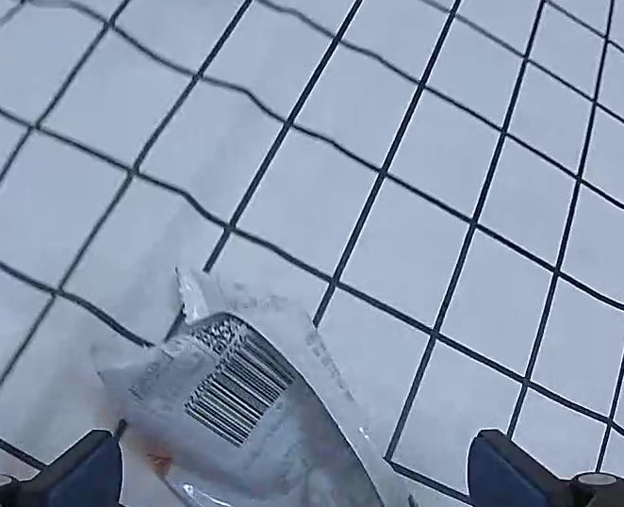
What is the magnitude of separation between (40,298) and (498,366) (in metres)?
0.145

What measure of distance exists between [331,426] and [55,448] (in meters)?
0.076

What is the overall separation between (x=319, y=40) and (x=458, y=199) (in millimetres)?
78

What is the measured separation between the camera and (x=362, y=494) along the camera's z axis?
16.1 cm

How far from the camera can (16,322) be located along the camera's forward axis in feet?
0.609

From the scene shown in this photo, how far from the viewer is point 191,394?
162mm

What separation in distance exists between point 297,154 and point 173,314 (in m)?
0.070

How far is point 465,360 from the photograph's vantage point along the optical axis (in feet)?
0.731

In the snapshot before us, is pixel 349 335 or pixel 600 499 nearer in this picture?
pixel 600 499

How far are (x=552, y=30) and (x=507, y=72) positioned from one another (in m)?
0.044

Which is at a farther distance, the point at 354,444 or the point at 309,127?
the point at 309,127

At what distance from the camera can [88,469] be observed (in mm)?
116

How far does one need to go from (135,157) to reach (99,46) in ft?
0.148

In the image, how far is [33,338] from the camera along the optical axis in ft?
0.609

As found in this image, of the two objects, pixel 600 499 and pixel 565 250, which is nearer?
pixel 600 499

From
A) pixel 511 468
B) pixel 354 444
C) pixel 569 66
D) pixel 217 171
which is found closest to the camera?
pixel 511 468

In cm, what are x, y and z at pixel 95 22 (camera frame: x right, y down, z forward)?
(-7.5, -8.1, 22.9)

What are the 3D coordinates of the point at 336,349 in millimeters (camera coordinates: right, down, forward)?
(7, 29, 213)

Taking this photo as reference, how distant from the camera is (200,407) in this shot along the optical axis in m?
0.163

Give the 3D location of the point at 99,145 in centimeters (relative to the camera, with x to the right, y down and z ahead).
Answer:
(-6.7, -3.4, 21.4)

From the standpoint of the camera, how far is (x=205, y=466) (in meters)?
0.170

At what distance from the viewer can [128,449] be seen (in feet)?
0.599

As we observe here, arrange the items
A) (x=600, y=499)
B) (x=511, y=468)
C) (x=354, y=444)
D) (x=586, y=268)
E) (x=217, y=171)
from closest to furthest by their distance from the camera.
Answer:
1. (x=600, y=499)
2. (x=511, y=468)
3. (x=354, y=444)
4. (x=217, y=171)
5. (x=586, y=268)
